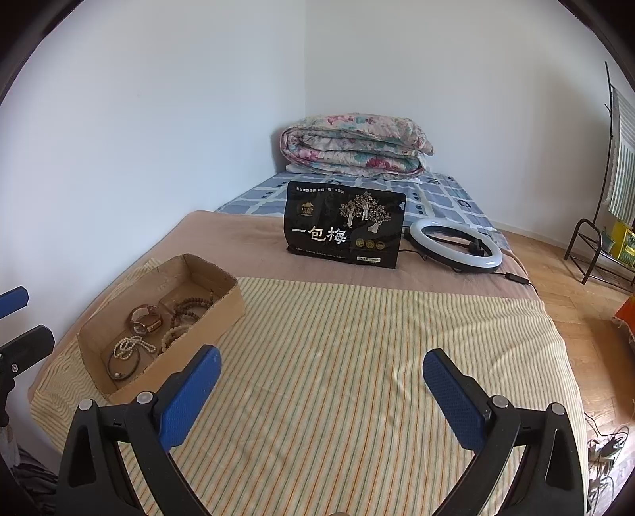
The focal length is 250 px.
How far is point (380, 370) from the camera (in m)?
0.289
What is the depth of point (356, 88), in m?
1.208
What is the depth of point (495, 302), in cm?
37.5
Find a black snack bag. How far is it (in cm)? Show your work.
Location: (340, 222)
Opposite edges: (284, 215), (401, 231)
Size in the image = sqrt((401 - 284)^2 + (231 - 215)^2) = 118 px
True size: about 23.2 cm
Distance = focal length * true size / size in the image = 250 * 23.2 / 118 = 49.2 cm
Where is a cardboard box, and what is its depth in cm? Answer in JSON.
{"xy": [183, 276], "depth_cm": 41.6}
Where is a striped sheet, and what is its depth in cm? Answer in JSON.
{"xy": [320, 416], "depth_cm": 24.2}
